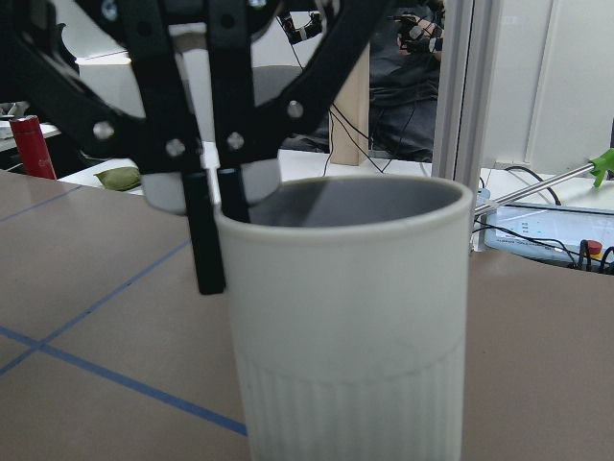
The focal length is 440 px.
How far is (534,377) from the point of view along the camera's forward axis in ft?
1.44

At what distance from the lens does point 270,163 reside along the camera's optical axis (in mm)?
144

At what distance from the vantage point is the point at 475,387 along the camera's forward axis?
1.422 feet

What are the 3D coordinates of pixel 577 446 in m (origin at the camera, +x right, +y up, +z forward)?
(0.227, -0.183, 0.372)

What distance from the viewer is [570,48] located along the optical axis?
81.12 inches

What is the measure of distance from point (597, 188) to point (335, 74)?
120.1 centimetres

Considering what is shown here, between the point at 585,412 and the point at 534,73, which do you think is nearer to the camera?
the point at 585,412

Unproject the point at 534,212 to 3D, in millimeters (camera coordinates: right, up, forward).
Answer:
(481, 35, 942)

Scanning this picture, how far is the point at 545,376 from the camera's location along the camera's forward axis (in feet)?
1.45

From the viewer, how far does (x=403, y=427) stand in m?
0.14

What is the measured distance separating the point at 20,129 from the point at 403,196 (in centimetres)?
116.4

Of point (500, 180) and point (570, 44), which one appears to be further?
point (570, 44)

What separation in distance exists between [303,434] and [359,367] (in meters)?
0.03

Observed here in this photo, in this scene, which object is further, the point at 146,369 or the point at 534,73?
the point at 534,73

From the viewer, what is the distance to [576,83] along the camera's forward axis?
83.13 inches

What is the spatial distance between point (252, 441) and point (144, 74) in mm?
133

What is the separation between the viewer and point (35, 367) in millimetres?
484

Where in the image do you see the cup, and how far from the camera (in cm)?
[355,335], 13.2 cm
